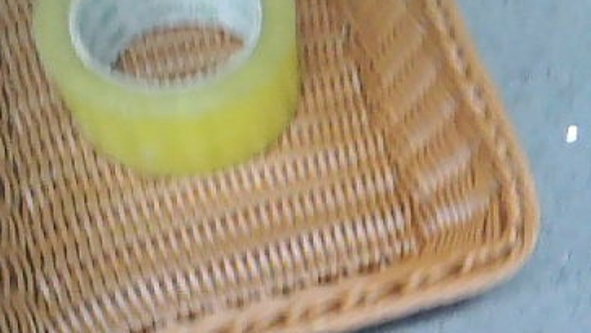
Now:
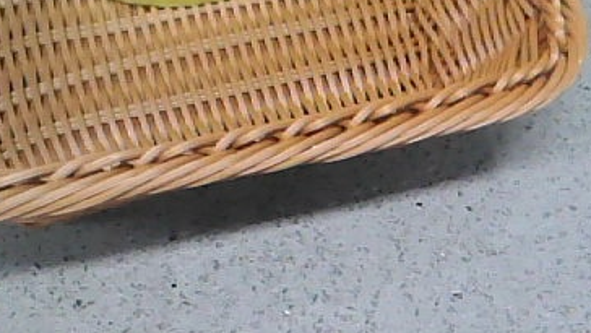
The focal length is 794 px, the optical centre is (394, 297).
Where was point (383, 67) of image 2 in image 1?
[373, 222]
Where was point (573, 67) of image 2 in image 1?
[529, 244]
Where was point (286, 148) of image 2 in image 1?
[293, 327]
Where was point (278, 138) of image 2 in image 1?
[286, 319]
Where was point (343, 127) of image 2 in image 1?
[340, 306]
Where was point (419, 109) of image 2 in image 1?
[403, 289]
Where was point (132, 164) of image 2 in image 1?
out of view
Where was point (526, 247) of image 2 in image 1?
out of view
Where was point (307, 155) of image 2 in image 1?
[308, 329]
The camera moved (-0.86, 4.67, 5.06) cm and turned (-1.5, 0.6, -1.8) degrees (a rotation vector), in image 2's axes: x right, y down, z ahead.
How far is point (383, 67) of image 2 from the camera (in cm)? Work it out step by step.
Same point in image 1: (373, 222)
Lens distortion: small
With the camera's turn undone = (373, 222) rotated by (1.5, -0.6, 1.8) degrees = (367, 200)
Parallax in y = 200 − 67 = 133 px
Pixels from centre = 200 − 297 = -97 px
Depth = (focal length × move down − pixels from centre × move ahead) ÷ parallax = (794 × 4.67 − (-97) × 5.06) ÷ 133 = (3707.98 − (-490.82)) ÷ 133 = 4198.8 ÷ 133 = 31.6 cm
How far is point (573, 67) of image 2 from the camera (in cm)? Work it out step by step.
Same point in image 1: (529, 244)
Lens distortion: small
With the camera's turn undone = (529, 244) rotated by (1.5, -0.6, 1.8) degrees = (523, 227)
Parallax in y = 227 − 67 = 160 px
Pixels from centre = 227 − 297 = -70 px
Depth = (focal length × move down − pixels from centre × move ahead) ÷ parallax = (794 × 4.67 − (-70) × 5.06) ÷ 160 = (3707.98 − (-354.2)) ÷ 160 = 4062.18 ÷ 160 = 25.4 cm
